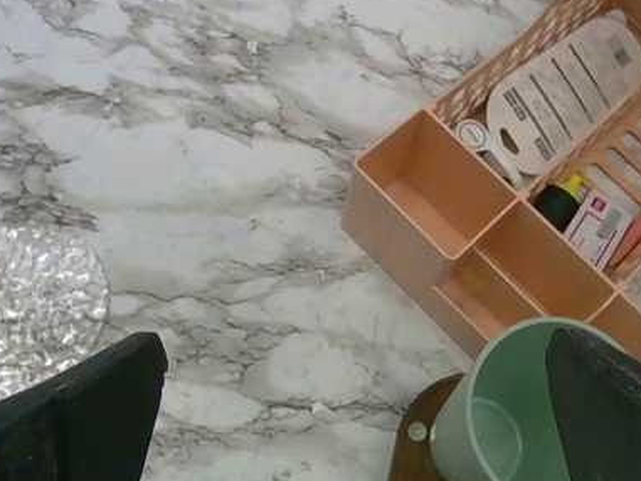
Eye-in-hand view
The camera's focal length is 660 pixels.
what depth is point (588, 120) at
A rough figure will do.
50 cm.

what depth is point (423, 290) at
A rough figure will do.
43 cm.

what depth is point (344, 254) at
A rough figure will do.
46 cm.

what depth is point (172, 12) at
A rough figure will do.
53 cm.

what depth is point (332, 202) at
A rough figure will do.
48 cm.

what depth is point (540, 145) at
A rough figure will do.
49 cm.

